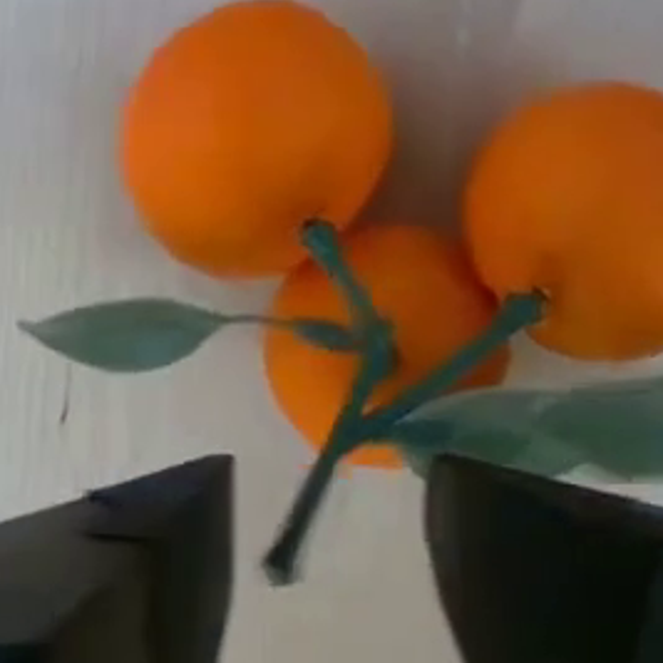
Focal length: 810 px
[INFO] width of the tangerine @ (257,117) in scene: 1.6 inches
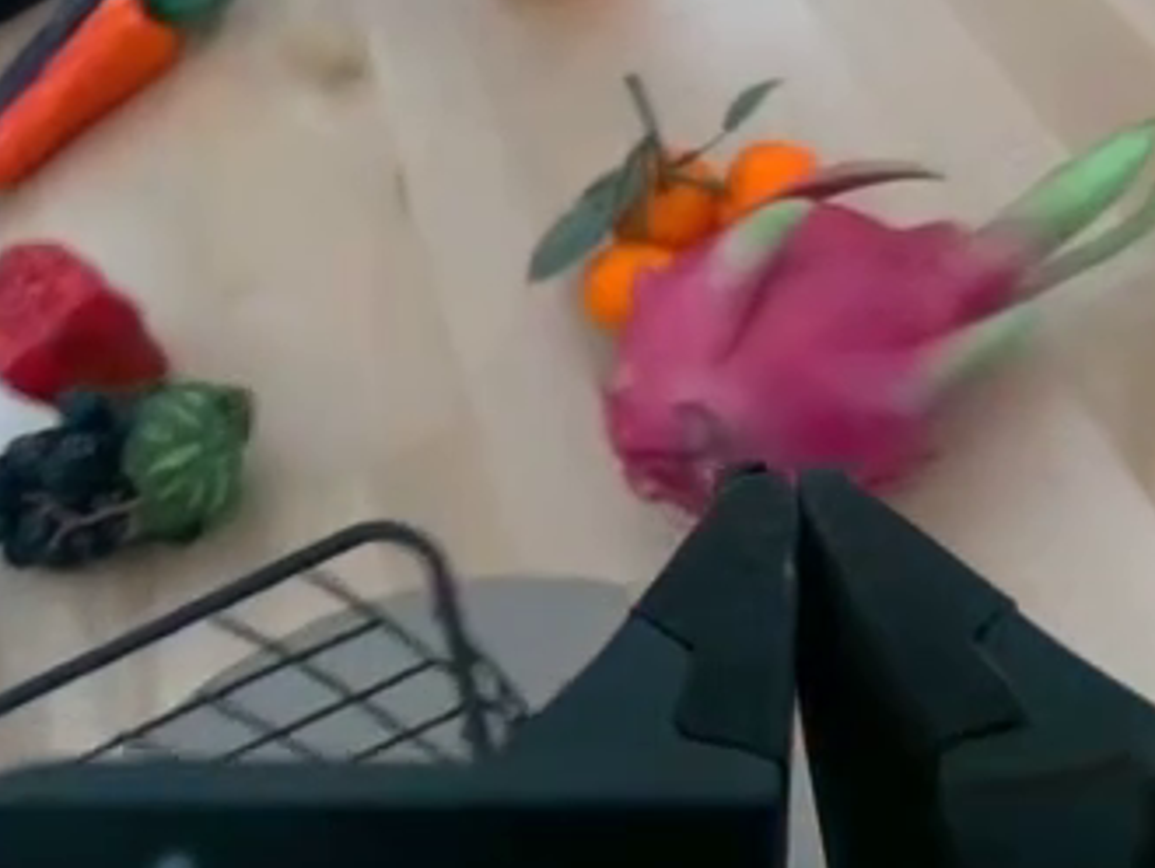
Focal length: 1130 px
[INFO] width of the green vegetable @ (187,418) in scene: 1.6 inches
